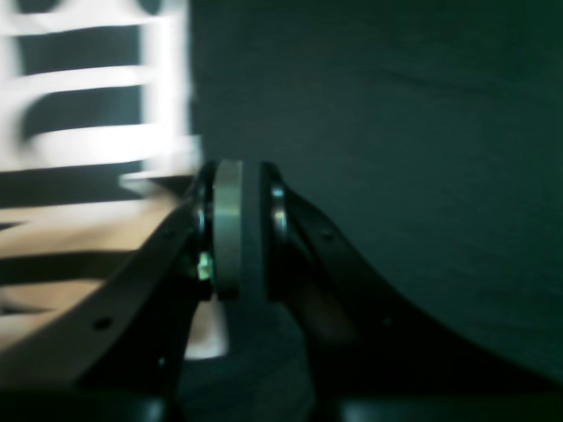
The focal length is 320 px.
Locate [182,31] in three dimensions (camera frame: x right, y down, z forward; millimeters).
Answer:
(-50, -90, 156)

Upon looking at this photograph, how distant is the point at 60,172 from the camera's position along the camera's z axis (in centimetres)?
15.1

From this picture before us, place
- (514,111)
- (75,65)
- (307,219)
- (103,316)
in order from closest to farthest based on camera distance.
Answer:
(103,316), (307,219), (75,65), (514,111)

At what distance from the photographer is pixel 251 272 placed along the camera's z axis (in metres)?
0.178

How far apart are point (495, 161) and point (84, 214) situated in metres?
0.236

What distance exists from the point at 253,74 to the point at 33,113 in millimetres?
112

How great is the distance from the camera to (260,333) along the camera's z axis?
18.8 cm

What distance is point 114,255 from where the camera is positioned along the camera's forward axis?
16.3cm

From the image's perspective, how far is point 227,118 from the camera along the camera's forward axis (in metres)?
0.168

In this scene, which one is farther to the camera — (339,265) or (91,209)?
(91,209)

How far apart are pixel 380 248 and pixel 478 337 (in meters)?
0.094

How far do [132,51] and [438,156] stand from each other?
0.177 metres

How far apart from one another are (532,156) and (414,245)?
0.299ft

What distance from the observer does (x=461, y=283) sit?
21.3 centimetres

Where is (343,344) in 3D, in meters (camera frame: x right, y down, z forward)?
(0.012, 0.026, 0.065)

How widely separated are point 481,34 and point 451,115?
4.7cm

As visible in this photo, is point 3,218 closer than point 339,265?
No

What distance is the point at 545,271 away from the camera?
0.226 meters

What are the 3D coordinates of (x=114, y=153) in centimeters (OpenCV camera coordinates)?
(-8.6, -3.0, 15.6)

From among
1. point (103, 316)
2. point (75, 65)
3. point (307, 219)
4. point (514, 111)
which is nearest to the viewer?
point (103, 316)

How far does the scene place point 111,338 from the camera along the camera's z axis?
51mm

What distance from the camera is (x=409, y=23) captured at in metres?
0.182

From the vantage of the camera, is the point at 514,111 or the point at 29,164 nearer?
the point at 29,164
